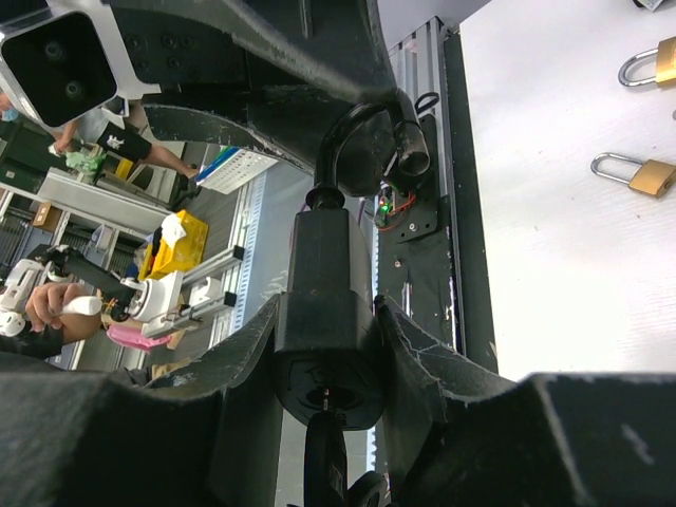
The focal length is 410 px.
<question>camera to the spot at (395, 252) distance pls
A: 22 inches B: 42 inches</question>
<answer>A: 22 inches</answer>
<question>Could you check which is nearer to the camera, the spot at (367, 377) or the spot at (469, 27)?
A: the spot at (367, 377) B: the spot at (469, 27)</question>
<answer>A: the spot at (367, 377)</answer>
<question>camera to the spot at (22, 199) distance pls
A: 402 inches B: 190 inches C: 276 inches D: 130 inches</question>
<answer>D: 130 inches</answer>
